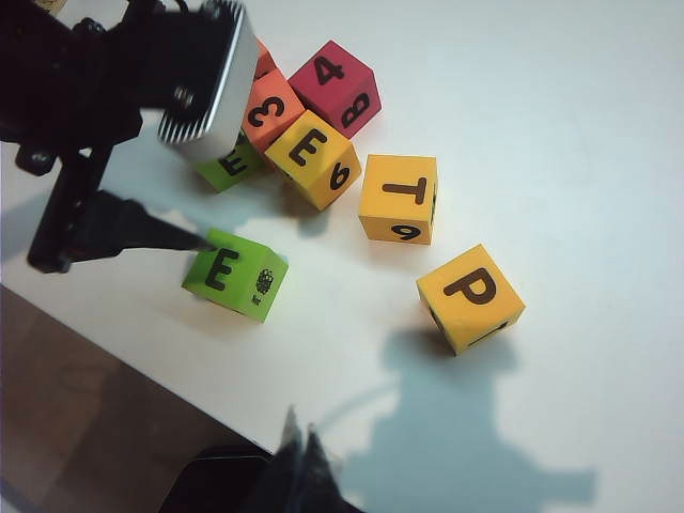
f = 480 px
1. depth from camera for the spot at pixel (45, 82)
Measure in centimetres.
21.3 centimetres.
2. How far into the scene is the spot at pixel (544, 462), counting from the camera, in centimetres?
32.0 centimetres.
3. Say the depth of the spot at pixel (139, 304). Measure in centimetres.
41.6 centimetres.
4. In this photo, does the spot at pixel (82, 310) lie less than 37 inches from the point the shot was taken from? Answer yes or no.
Yes.
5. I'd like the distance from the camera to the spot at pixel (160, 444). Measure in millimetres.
1153 millimetres.
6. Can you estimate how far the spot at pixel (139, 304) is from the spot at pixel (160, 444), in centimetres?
88.2 centimetres.
